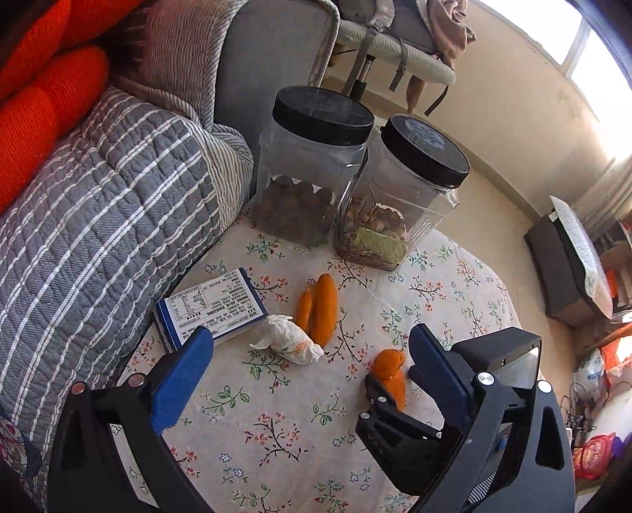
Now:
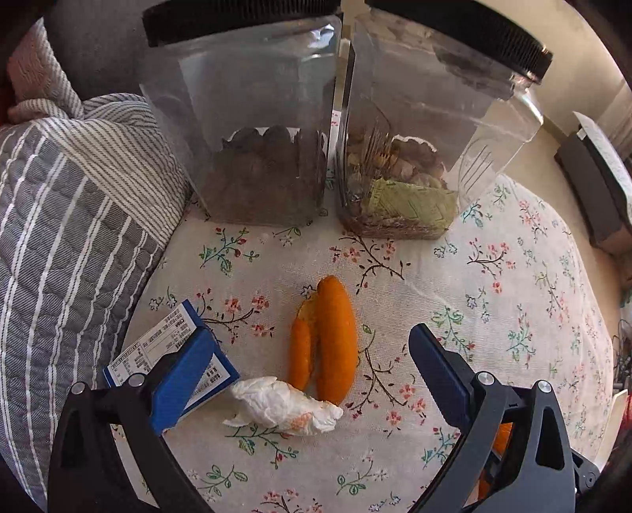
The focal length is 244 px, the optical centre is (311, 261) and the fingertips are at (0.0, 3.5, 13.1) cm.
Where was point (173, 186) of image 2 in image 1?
[241, 199]
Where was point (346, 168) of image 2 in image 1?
[345, 218]
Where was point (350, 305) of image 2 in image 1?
[335, 292]
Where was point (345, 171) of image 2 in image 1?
[344, 220]
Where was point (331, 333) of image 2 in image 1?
[324, 304]
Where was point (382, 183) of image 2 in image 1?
[363, 229]
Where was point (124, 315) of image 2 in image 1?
[182, 270]
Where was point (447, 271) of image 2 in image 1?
[395, 290]
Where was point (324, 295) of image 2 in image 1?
[323, 282]
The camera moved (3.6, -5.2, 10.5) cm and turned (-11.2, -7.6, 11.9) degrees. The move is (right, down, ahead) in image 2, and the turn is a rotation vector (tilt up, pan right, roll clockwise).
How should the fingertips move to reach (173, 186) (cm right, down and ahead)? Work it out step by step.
Match in image 1: (241, 199)
Lens distortion: too large to triangulate
Depth by eye ≈ 15.0 cm
Right of the camera ≈ -10.0 cm
Down from the camera ≈ -5.5 cm
From the fingertips = (right, down, depth) - fingertips = (-10.0, -5.5, 15.0) - (0.0, 3.5, 13.1) = (-10.0, -9.0, 1.9) cm
Between the fingers? no
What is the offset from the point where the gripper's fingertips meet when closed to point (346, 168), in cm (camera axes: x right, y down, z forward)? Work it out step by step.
Match in image 1: (345, 218)
Lens distortion: too large to triangulate
Depth by eye ≈ 13.8 cm
Right of the camera ≈ 2.1 cm
Down from the camera ≈ -5.6 cm
From the fingertips = (right, down, depth) - fingertips = (2.1, -5.6, 13.8) - (0.0, 3.5, 13.1) = (2.1, -9.1, 0.7) cm
Between the fingers? no
